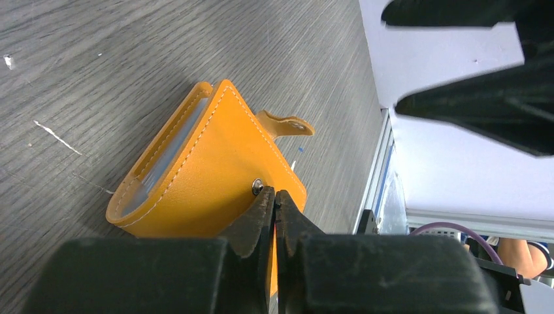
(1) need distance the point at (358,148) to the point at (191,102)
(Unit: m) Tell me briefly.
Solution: It's about 0.278m.
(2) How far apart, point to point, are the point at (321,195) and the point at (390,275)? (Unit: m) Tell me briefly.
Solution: I'd say 0.237m.
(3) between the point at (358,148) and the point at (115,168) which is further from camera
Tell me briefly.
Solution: The point at (358,148) is more distant.
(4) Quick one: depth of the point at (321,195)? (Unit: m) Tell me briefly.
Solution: Estimated at 0.265m.
